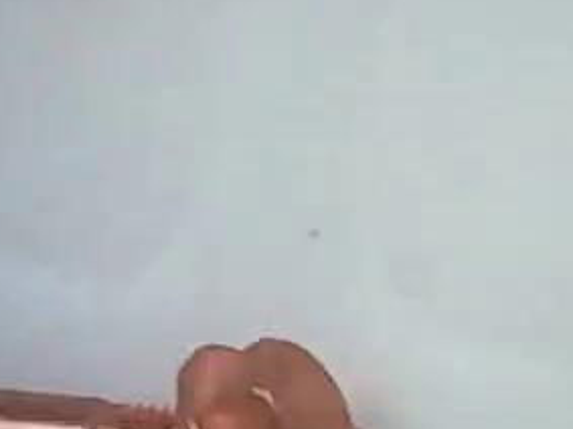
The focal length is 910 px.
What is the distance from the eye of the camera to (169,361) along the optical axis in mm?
239

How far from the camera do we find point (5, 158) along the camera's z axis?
0.828ft

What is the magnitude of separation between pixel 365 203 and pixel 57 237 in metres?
0.08

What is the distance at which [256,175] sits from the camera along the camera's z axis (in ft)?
0.82

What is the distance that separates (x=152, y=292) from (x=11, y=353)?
3.9 centimetres

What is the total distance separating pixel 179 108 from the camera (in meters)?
0.25

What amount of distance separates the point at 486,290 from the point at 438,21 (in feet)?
0.25

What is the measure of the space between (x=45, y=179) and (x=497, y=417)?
135mm

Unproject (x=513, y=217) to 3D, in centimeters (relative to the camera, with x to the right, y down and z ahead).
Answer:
(6.1, 0.1, 24.5)

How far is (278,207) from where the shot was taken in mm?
247

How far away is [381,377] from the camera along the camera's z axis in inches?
9.29

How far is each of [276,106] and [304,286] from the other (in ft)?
0.17

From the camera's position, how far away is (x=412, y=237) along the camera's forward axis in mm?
244

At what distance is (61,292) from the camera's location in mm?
244

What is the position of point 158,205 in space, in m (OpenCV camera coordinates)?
(-0.034, -0.002, 0.248)

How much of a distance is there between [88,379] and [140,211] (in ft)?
0.15

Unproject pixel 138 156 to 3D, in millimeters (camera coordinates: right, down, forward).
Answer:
(-40, -15, 251)

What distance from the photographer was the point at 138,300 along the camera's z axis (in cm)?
24.3
